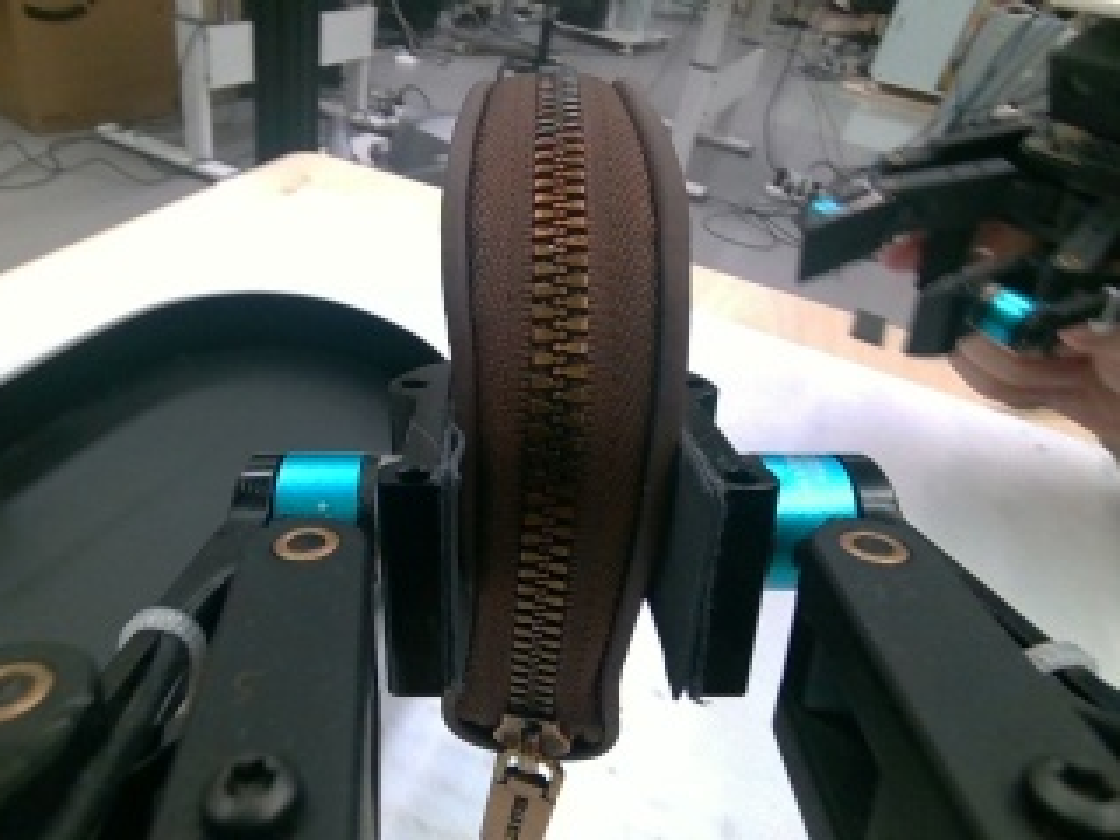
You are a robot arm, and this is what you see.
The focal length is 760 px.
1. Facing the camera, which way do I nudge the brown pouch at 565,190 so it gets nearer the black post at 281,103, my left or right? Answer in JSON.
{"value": "right"}
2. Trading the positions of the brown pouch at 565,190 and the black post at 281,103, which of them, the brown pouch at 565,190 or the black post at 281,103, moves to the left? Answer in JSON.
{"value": "the brown pouch"}
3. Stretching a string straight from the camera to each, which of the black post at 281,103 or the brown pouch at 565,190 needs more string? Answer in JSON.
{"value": "the black post"}
